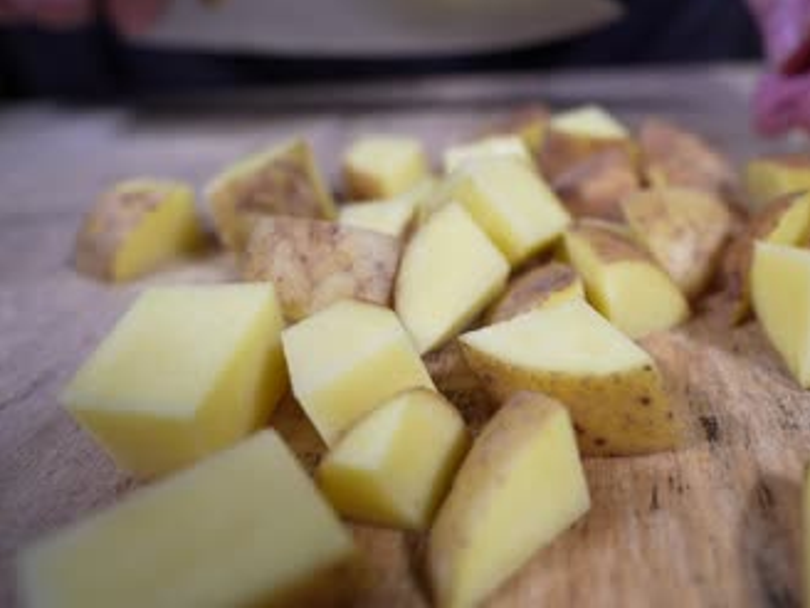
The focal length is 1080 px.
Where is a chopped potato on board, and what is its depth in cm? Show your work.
Position in the image: (181, 374)
Endpoints: (92, 433), (280, 315)
Span in the image = √((280 − 92)² + (433 − 315)²) = 222 px
Physical span ≈ 3.2 cm
Depth = focal length × physical span ÷ span in the image = 1080 × 3.2 ÷ 222 = 15.6 cm
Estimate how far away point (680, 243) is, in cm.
19.3
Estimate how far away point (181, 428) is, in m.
0.15
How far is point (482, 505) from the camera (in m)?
0.14
